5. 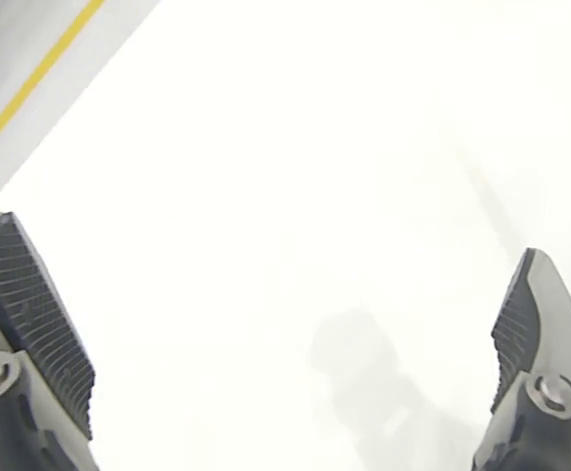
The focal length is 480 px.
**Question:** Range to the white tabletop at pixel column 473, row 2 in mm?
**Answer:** 215

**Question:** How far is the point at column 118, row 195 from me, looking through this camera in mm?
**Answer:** 315

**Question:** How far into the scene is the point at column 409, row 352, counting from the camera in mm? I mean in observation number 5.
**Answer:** 198

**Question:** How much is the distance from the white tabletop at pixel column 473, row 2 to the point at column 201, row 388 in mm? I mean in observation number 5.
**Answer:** 230

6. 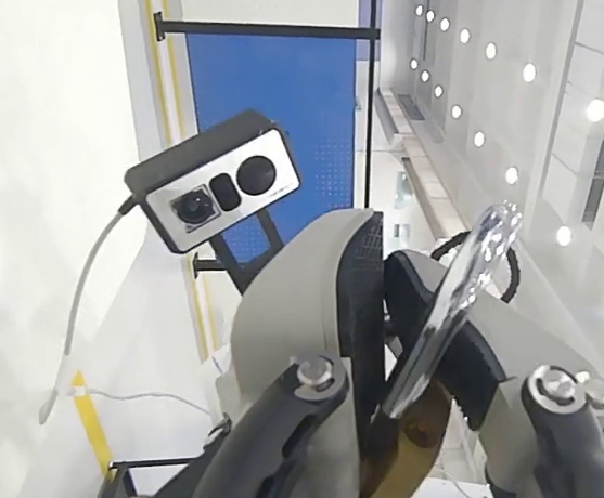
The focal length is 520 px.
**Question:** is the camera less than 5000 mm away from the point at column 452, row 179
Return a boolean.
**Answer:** false

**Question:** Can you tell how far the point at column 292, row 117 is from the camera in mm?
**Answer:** 2978

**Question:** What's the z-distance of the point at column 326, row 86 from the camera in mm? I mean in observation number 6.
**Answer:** 2881

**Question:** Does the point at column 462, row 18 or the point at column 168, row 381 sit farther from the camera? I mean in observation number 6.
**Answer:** point at column 462, row 18

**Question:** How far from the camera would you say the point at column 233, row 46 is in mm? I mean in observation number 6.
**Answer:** 2865

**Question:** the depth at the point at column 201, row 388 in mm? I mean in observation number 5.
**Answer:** 248

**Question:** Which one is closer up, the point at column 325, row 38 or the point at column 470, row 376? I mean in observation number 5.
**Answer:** point at column 470, row 376

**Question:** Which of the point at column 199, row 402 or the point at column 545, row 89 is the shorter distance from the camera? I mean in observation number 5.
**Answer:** point at column 545, row 89

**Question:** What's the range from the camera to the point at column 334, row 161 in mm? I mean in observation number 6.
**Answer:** 3058

